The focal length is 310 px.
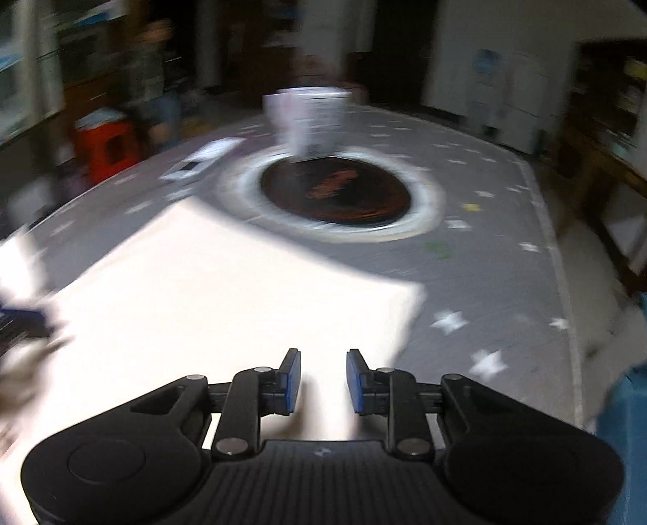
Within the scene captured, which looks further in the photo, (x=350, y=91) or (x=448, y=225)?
(x=350, y=91)

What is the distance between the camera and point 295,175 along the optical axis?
0.445m

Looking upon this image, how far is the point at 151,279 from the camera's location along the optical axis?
0.245 metres

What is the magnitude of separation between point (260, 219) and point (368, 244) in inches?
4.85

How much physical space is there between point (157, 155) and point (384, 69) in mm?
4483

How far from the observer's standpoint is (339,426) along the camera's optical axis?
0.538ft

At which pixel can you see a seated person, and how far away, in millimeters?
(156, 98), 1507 millimeters

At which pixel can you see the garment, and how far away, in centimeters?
(218, 301), 23.5 centimeters

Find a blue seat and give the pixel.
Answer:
(630, 430)

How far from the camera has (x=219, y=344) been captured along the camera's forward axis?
0.205 meters

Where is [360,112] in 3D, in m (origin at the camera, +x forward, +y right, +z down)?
(0.814, 0.107, -0.436)

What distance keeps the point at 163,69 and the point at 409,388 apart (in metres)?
2.202

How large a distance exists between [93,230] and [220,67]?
14.753 ft

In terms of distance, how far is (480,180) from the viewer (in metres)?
0.520

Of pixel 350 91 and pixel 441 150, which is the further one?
pixel 350 91

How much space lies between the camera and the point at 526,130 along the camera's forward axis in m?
3.251

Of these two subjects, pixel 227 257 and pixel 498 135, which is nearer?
pixel 227 257

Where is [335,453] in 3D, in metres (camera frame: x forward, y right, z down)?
(0.053, 0.002, 0.038)

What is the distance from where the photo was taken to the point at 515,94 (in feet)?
9.947

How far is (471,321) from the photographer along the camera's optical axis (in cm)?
24.9
